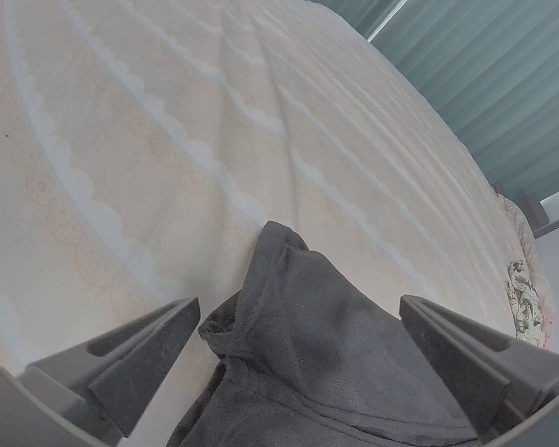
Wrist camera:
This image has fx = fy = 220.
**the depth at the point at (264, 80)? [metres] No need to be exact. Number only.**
0.21

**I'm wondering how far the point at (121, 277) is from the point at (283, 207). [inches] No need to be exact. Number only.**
5

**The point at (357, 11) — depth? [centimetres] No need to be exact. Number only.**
89

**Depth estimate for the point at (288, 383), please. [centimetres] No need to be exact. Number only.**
10

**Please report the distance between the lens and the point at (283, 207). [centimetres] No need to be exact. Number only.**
16

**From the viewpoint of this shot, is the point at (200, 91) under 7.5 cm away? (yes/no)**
no

